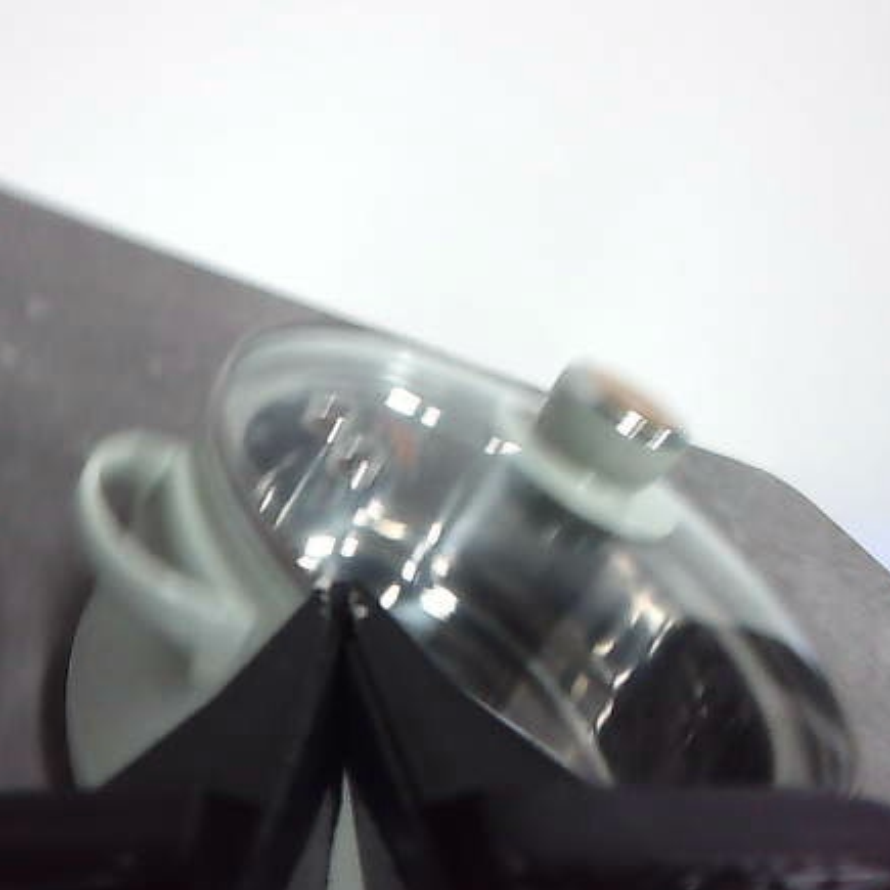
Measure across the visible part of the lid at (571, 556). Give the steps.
True size ≈ 24.7 cm
Edges: (251, 340), (849, 745)
Size in pixels = sqrt((849 - 251)^2 + (745 - 340)^2) = 722 px
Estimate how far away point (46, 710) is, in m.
0.335
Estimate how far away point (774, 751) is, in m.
0.321
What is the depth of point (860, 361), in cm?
110.2
